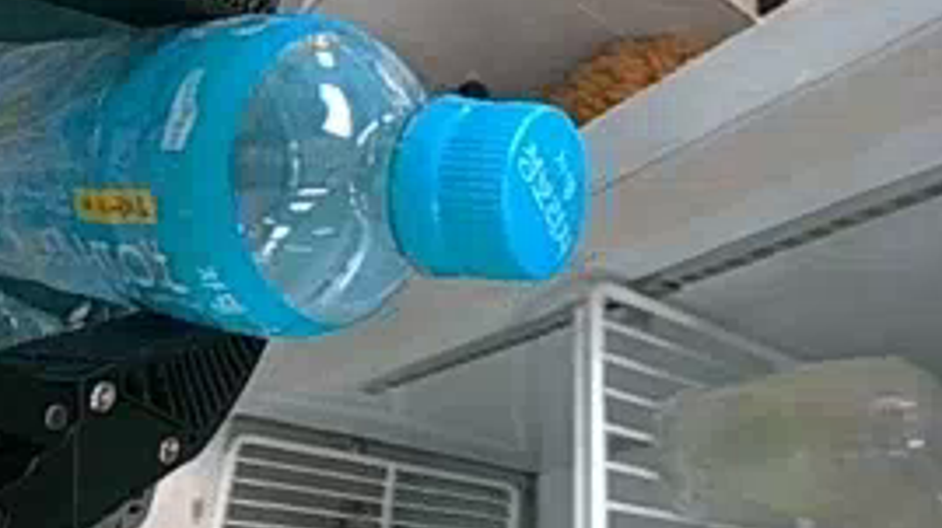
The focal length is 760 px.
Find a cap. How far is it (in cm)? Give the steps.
Position in the image: (488, 159)
Edge pixels: (482, 278), (494, 103)
Span in the image = sqrt((494 - 482)**2 + (278 - 103)**2) = 175 px
Actual span ~ 3.3 cm
Depth = focal length * actual span / span in the image = 760 * 3.3 / 175 = 14.3 cm
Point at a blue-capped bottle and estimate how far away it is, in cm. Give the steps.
Position in the image: (222, 176)
Edge pixels: (225, 23), (245, 330)
Span in the image = sqrt((245 - 225)**2 + (330 - 23)**2) = 308 px
Actual span ~ 5.9 cm
Depth = focal length * actual span / span in the image = 760 * 5.9 / 308 = 14.6 cm
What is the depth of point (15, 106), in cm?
16.2
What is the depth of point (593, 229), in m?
0.357
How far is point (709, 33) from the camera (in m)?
1.309
